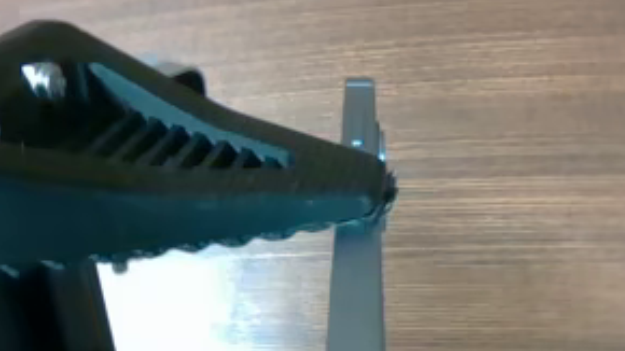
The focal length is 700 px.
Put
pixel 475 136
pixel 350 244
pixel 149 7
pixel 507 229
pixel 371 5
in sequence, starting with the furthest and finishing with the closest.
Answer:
pixel 149 7, pixel 371 5, pixel 475 136, pixel 507 229, pixel 350 244

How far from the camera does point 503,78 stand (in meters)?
0.434

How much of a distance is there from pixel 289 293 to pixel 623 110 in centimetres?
22.5

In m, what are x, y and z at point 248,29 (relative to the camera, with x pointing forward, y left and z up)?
(0.496, 0.043, 0.099)

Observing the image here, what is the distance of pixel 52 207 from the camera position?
10.4 cm

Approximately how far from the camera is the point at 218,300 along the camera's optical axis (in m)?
0.425

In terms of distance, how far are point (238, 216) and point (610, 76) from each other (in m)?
0.366

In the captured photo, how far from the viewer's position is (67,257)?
108mm

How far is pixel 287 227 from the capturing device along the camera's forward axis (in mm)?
115

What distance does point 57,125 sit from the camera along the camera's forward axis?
0.130m

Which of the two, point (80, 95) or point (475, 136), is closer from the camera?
point (80, 95)

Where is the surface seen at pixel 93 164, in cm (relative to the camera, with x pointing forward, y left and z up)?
(10.8, 3.3, 0.1)

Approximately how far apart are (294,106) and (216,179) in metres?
0.352

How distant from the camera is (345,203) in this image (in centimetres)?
11.5

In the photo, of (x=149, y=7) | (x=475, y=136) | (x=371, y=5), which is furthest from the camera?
(x=149, y=7)

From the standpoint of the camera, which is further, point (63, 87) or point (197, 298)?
point (197, 298)

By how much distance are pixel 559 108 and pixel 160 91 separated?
1.095 feet

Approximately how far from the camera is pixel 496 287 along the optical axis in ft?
1.264

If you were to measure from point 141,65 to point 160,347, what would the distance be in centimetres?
31.5

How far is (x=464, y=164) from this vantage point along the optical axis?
0.418 m

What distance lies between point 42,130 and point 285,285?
0.993ft

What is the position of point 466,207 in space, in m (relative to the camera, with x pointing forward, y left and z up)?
(0.408, -0.091, -0.019)

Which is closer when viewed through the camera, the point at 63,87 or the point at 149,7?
the point at 63,87
